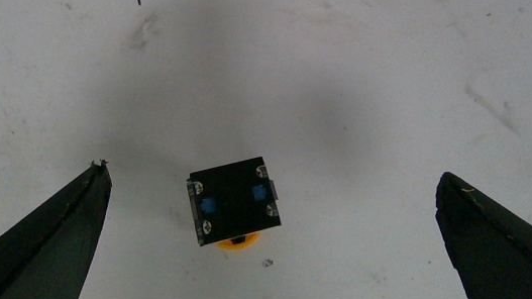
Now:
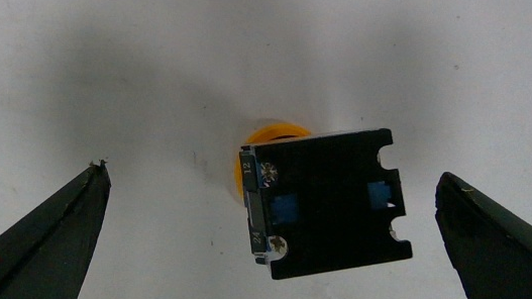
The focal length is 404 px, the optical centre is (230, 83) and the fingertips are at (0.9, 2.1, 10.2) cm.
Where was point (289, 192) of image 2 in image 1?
[209, 195]
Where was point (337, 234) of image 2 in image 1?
[237, 216]
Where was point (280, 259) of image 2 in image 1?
[208, 233]
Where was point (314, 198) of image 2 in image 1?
[223, 197]
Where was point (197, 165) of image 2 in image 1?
[172, 216]
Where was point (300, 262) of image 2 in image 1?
[218, 234]
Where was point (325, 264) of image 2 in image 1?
[232, 232]
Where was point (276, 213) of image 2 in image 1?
[203, 208]
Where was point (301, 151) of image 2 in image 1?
[214, 172]
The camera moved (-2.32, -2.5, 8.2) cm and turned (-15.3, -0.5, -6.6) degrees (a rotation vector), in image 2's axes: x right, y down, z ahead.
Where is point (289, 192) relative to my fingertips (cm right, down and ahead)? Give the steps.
Match in image 1: (209, 195)
Lens distortion: small
Without the rotation = (209, 195) rotated by (15.3, 0.5, 6.6) degrees = (207, 82)
Parallax in y = 82 - 192 = -110 px
Pixels from centre = 82 - 83 = -1 px
Depth = (focal length * move down - pixels from centre * move ahead) / parallax = (404 * (-2.5) - (-1) * 8.2) / (-110) = (-1010 - (-8.2)) / (-110) = -1001.8 / (-110) = 9.1 cm
Right of the camera = (x - centre x) * depth / focal length = (289 - 230) * 9.1 / 404 = 1.3 cm
Down from the camera = (y - centre y) * depth / focal length = (192 - 83) * 9.1 / 404 = 2.5 cm
From the fingertips = (right, down, depth) - fingertips = (1.3, 2.5, 9.1) - (0.9, 2.1, 10.2) = (0.4, 0.4, -1.1) cm
Would the fingertips close on that exact spot? yes
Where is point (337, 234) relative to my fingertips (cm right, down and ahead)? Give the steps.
Match in image 1: (237, 216)
Lens distortion: small
Without the rotation = (237, 216) rotated by (15.3, 0.5, 6.6) degrees = (232, 104)
Parallax in y = 104 - 234 = -130 px
Pixels from centre = 104 - 83 = 21 px
Depth = (focal length * move down - pixels from centre * move ahead) / parallax = (404 * (-2.5) - 21 * 8.2) / (-130) = (-1010 - 172.2) / (-130) = -1182.2 / (-130) = 9.1 cm
Right of the camera = (x - centre x) * depth / focal length = (337 - 230) * 9.1 / 404 = 2.4 cm
Down from the camera = (y - centre y) * depth / focal length = (234 - 83) * 9.1 / 404 = 3.4 cm
From the fingertips = (right, down, depth) - fingertips = (2.4, 3.4, 9.1) - (0.9, 2.1, 10.2) = (1.5, 1.3, -1.1) cm
Would the fingertips close on that exact spot? yes
